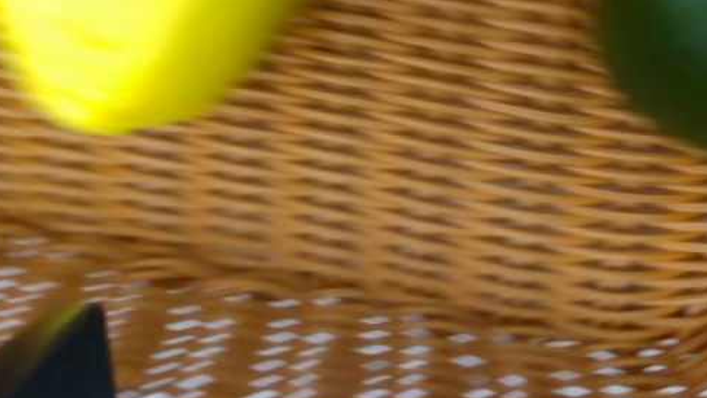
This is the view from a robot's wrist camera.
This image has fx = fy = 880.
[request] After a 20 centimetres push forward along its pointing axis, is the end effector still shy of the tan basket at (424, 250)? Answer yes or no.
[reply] no
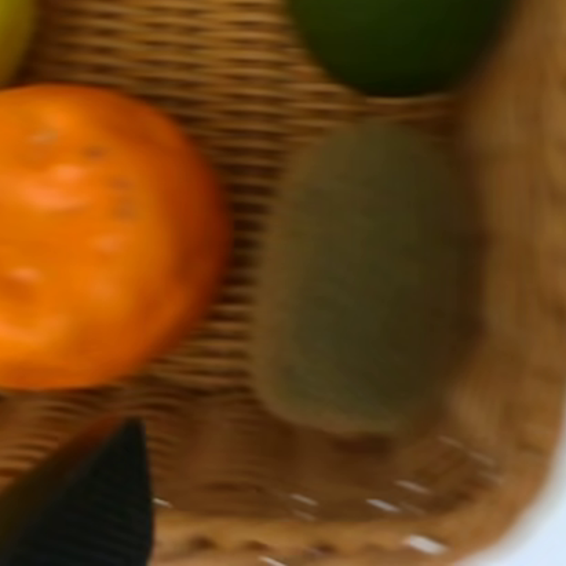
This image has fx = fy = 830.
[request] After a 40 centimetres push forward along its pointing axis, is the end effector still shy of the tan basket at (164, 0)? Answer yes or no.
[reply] no
